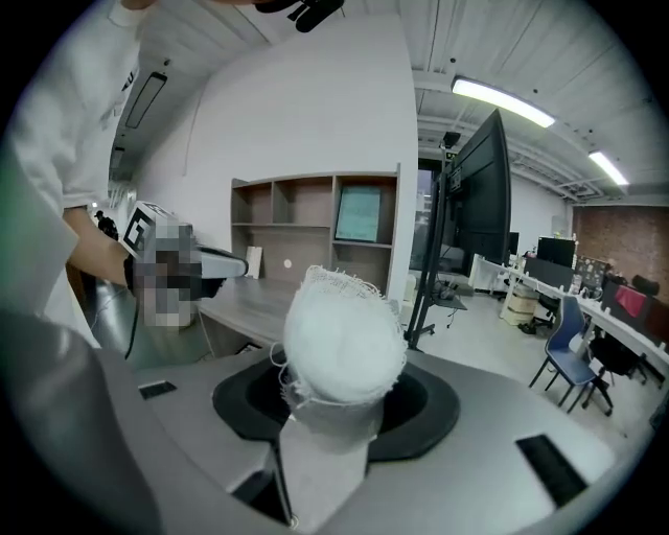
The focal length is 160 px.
1. Figure out the depth difference between the spot at <424, 155> and the closer spot at <217, 193>
Give it in mm. Leave out the unit.
1559
2. Figure out the depth difference between the spot at <462, 328> and the closer spot at <446, 230>
Give it in mm. Leave out the unit.
633
3. Range to the spot at <399, 252>, in mm? Leave out the unit.
708
4. Depth check: is the spot at <466, 237> in front of the spot at <382, 143> from the camera's point of view? Answer yes or no.
no
5. Determine the distance from the spot at <424, 155> to the spot at <399, 252>. Give it in mm. Leave out the unit.
3160
